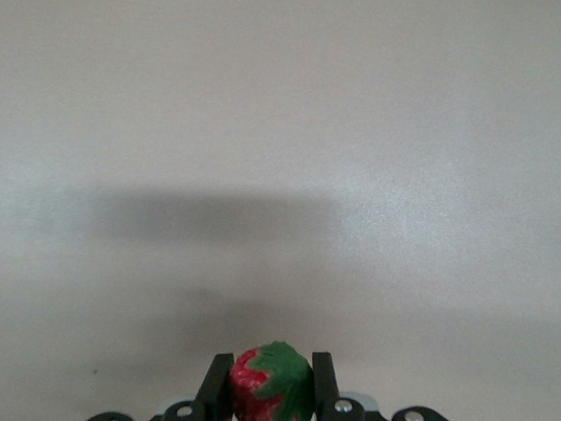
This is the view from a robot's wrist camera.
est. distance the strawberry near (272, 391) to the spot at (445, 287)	15.9 cm
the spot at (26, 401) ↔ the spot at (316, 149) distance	25.3 cm
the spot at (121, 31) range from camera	26.9 cm
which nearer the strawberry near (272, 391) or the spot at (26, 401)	the strawberry near (272, 391)
